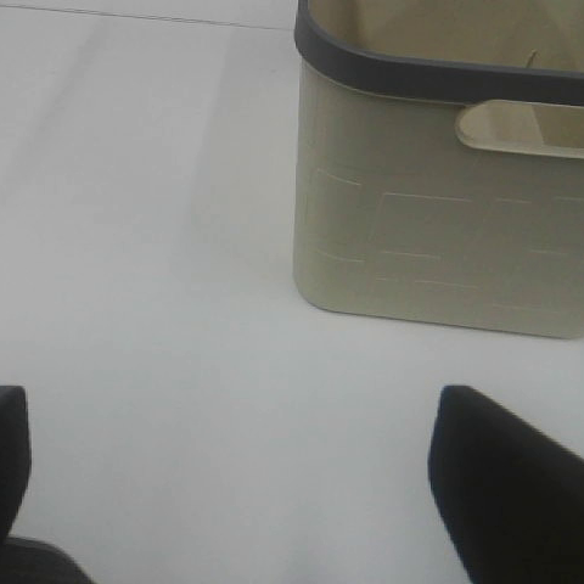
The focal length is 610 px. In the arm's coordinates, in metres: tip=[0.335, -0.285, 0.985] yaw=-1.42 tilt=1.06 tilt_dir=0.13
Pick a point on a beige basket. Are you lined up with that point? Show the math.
Beige basket: pixel (449, 231)
Going straight down, the gripper lands: below the picture
Gap right in the picture ≈ 0.134 m
Gap up in the picture ≈ 0.185 m
Picture right, in the arm's axes = (cos(yaw), sin(yaw)) = (cos(-1.42), sin(-1.42)) = (0.150, -0.989)
Picture up, in the arm's axes = (-sin(yaw), cos(yaw)) = (0.989, 0.150)
Move = gap right × picture right + gap up × picture up = 0.134 × (0.150, -0.989) + 0.185 × (0.989, 0.150) = (0.203, -0.105) m
Goal = tip + move = (0.335, -0.285) + (0.203, -0.105) = (0.538, -0.390) m
Distance to move = √(0.203² + (-0.105)²) = 0.229 m
Lined up (within 0.02 m)? 0.229 ≥ 0.02, so no
